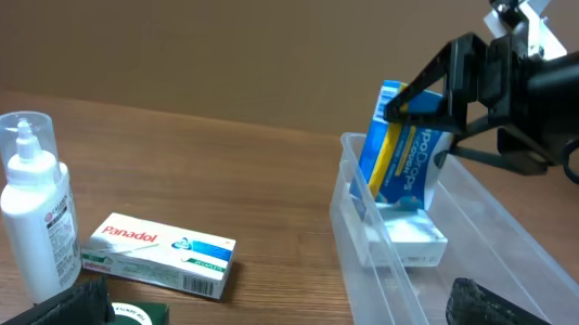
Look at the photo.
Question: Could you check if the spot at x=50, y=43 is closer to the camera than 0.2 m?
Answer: No.

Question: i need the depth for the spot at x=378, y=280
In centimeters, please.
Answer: Approximately 24.5 cm.

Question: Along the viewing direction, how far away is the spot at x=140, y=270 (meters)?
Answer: Approximately 0.283 m.

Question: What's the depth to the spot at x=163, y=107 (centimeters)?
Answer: Approximately 58.8 cm.

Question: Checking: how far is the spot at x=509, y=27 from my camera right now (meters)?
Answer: Approximately 0.273 m.

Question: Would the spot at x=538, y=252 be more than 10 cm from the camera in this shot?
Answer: Yes.

